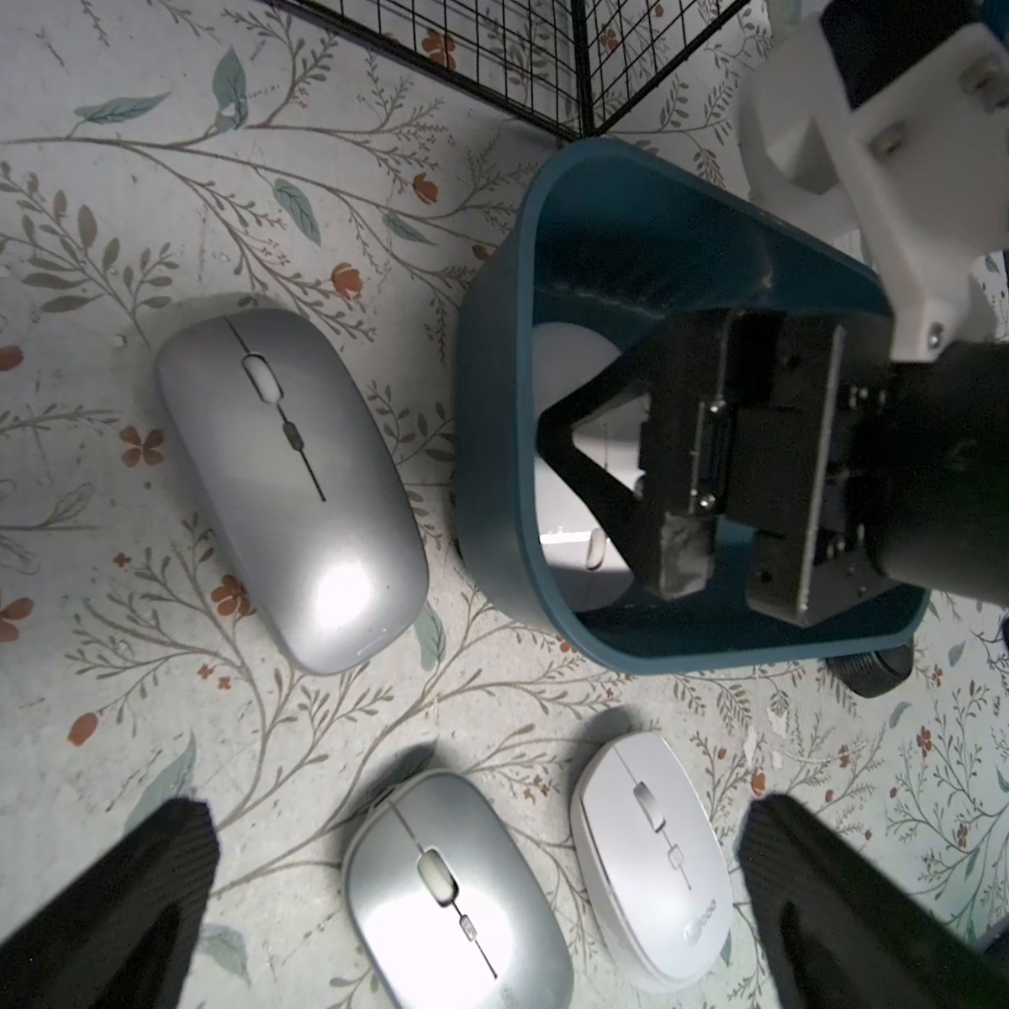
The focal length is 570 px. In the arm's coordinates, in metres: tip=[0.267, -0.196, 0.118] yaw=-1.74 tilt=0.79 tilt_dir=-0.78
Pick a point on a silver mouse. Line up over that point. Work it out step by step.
Silver mouse: at (289, 490)
Spot straight below the gripper: (307, 714)
Offset right in the picture ≈ -0.014 m
Offset up in the picture ≈ 0.065 m
Picture right, in the arm's axes = (cos(yaw), sin(yaw)) = (cos(-1.74), sin(-1.74)) = (-0.168, -0.986)
Picture up, in the arm's axes = (-sin(yaw), cos(yaw)) = (0.986, -0.168)
Move = offset right × picture right + offset up × picture up = -0.014 × (-0.168, -0.986) + 0.065 × (0.986, -0.168) = (0.066, 0.003) m
Target = tip + move = (0.267, -0.196) + (0.066, 0.003) = (0.333, -0.193) m
Length of the move = √(0.066² + 0.003²) = 0.066 m
Lined up already (within 0.02 m)? 0.066 ≥ 0.02, so no
